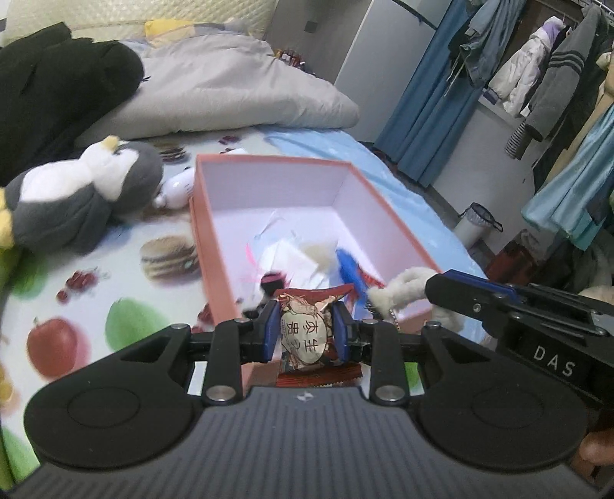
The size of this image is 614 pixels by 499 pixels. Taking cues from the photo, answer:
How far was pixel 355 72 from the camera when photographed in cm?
173.0

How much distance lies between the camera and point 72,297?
29.6 cm

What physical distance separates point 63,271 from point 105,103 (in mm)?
325

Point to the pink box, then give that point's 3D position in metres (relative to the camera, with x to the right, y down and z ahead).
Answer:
(238,184), at (-0.119, -0.100, 0.490)

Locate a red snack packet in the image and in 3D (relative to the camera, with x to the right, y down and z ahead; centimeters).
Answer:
(307, 338), at (0.1, 4.8, 13.6)

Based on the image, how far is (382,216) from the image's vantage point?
0.501 m

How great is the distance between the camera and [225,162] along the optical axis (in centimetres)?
44.7

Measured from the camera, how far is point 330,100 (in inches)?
36.48

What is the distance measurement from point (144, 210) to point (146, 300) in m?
0.187

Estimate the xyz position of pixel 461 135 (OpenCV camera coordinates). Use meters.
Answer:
(1.257, -0.859, 1.969)

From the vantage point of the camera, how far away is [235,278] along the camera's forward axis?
0.422 m

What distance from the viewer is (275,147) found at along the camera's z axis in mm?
748

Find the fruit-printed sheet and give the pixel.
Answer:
[77, 307]

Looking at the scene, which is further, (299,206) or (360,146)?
(360,146)

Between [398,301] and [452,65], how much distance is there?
1.980 meters

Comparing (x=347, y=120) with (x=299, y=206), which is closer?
(x=299, y=206)

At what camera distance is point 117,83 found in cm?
40.8

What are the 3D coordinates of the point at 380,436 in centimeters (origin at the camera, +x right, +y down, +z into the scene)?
(1.5, 3.8, 4.6)

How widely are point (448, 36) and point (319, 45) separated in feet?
3.402

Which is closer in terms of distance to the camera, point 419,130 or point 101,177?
point 101,177
